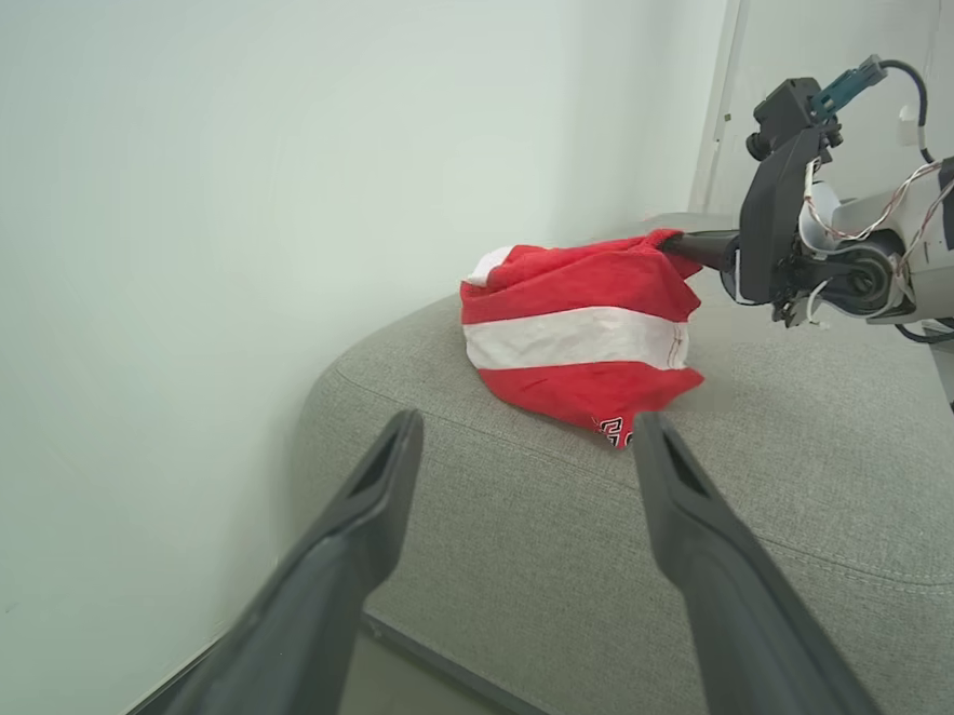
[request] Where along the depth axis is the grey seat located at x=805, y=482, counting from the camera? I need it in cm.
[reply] Around 33.1 centimetres.
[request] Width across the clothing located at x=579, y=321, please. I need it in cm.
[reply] Approximately 16.2 centimetres.
